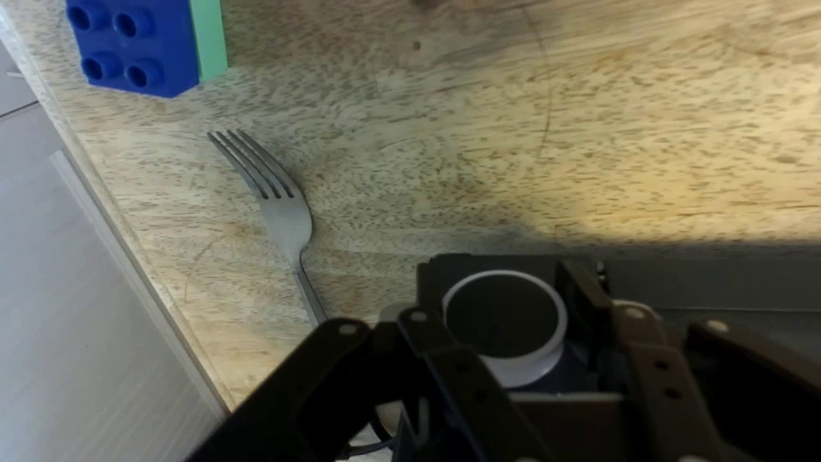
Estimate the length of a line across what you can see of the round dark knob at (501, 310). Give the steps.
Real span ~ 4.4 cm
Endpoints: (468, 275), (556, 366)
Apparent span = sqrt((556 - 468)**2 + (366 - 275)**2) = 127 px
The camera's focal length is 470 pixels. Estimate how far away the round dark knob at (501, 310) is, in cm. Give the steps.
Depth = focal length * real span / apparent span = 470 * 4.4 / 127 = 16.3 cm
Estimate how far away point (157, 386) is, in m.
1.637
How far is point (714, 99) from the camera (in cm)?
17.3
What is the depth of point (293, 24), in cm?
18.6
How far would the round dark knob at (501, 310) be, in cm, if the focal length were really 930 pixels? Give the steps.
Depth = focal length * real span / apparent span = 930 * 4.4 / 127 = 32.2 cm
